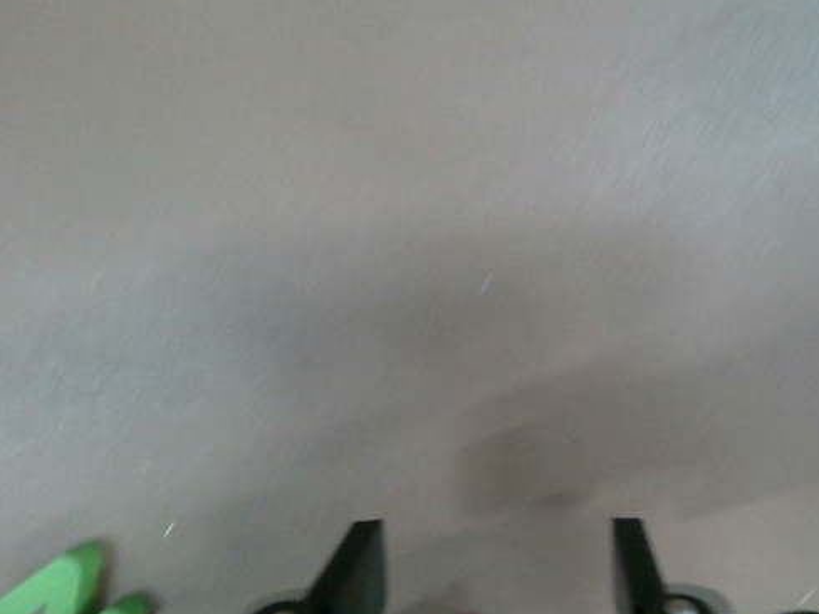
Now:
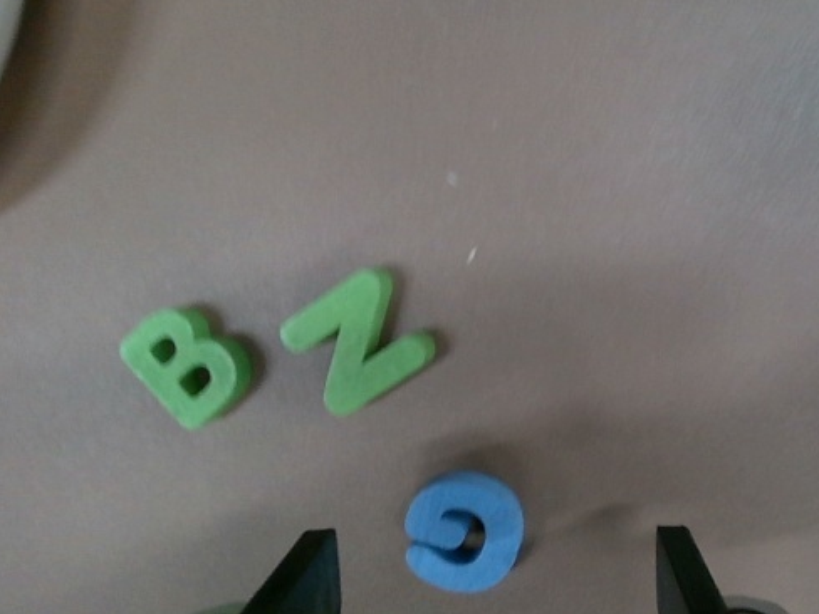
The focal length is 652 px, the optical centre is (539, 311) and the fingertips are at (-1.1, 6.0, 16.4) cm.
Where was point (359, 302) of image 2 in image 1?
[62, 583]
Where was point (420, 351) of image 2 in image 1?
out of view
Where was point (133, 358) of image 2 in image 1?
out of view
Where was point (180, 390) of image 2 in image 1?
out of view
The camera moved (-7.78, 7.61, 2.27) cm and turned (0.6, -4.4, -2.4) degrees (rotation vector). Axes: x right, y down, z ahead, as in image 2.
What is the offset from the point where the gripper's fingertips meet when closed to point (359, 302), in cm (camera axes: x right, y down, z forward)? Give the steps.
In image 1: (62, 583)
Lens distortion: small
With the camera's turn undone = (62, 583) rotated by (-0.6, 4.4, 2.4) degrees = (123, 559)
Parallax in y = 559 - 302 = 257 px
Pixels from centre = 559 - 311 = 248 px
Depth = (focal length * move down - pixels from centre * move ahead) / parallax = (652 * 7.61 - 248 * 2.27) / 257 = (4961.72 - 562.96) / 257 = 4398.76 / 257 = 17.1 cm
Right of the camera = (x - centre x) * depth / focal length = (359 - 539) * 17.1 / 652 = -4.7 cm
Down from the camera = (y - centre y) * depth / focal length = (302 - 311) * 17.1 / 652 = -0.2 cm
Offset = (right, down, depth) - fingertips = (-4.7, -0.2, 17.1) - (-1.1, 6.0, 16.4) = (-3.6, -6.2, 0.7) cm
Between the fingers? no
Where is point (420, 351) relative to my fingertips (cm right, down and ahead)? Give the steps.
In image 1: out of view, so can't triangulate
Depth by eye ≈ 17.0 cm
Right of the camera = (x - centre x) * depth / focal length = (420 - 539) * 17.0 / 652 = -3.1 cm
Down from the camera = (y - centre y) * depth / focal length = (351 - 311) * 17.0 / 652 = 1.0 cm
Offset = (right, down, depth) - fingertips = (-3.1, 1.0, 17.0) - (-1.1, 6.0, 16.4) = (-2.0, -5.0, 0.6) cm
Between the fingers? no
